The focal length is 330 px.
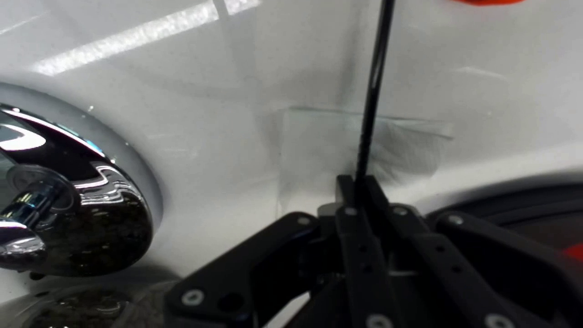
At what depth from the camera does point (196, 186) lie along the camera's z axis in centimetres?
18.6

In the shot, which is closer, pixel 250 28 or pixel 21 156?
pixel 250 28

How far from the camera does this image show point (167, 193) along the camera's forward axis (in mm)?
192

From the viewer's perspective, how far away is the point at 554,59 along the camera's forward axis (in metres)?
0.139

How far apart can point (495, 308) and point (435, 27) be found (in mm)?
105

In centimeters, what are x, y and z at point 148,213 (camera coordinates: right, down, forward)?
(-7.9, 2.6, 18.3)

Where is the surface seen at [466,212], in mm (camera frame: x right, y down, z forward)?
(93, 25, 181)

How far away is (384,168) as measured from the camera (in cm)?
17.6

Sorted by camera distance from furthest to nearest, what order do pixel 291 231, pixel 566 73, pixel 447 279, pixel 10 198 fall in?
pixel 10 198 → pixel 566 73 → pixel 291 231 → pixel 447 279

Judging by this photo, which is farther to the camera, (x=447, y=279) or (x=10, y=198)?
(x=10, y=198)

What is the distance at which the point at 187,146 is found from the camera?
0.557ft

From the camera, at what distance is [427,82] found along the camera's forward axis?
0.146 m

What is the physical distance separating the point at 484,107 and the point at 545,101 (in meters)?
0.026

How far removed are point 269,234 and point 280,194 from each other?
0.076 m

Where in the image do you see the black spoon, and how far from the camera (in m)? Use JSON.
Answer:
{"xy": [375, 77], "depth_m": 0.140}

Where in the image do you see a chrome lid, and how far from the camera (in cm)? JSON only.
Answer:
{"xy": [77, 205], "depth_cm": 17.7}

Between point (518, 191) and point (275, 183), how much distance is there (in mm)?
132

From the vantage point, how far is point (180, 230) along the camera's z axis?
0.691 feet

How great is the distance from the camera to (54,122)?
0.481 feet
